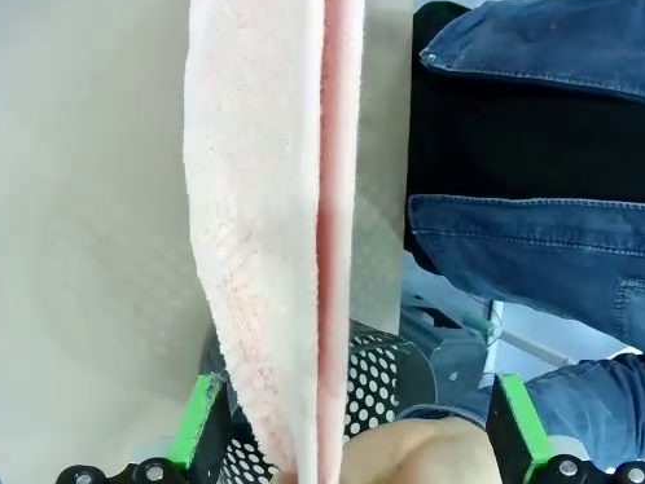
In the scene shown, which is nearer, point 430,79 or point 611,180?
point 611,180

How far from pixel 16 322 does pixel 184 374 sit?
0.218 metres

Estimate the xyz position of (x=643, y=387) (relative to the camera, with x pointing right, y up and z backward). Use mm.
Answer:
(338, -151, -396)

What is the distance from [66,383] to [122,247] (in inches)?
7.12

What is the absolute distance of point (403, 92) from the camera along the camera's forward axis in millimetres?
611

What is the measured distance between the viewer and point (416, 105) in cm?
61.0

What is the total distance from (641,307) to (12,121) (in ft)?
2.206

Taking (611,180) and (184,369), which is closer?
(611,180)

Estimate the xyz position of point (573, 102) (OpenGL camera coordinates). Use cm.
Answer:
(25.0, 14.3, -41.1)

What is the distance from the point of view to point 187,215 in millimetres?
519

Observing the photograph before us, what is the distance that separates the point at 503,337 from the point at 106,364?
1.887 m

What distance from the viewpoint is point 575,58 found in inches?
15.73

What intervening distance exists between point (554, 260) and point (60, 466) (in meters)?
0.647

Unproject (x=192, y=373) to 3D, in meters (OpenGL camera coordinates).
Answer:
(-0.164, -0.162, -0.554)

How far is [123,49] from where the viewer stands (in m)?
0.451

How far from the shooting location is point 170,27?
467 millimetres

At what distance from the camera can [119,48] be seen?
0.448m

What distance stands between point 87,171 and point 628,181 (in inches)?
21.56

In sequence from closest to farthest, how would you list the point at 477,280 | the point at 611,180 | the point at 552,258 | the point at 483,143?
the point at 611,180 → the point at 552,258 → the point at 483,143 → the point at 477,280

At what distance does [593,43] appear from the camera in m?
0.386

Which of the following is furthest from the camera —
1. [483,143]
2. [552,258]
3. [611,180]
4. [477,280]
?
[477,280]

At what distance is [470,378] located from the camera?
4.819ft

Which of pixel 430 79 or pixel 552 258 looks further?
pixel 430 79
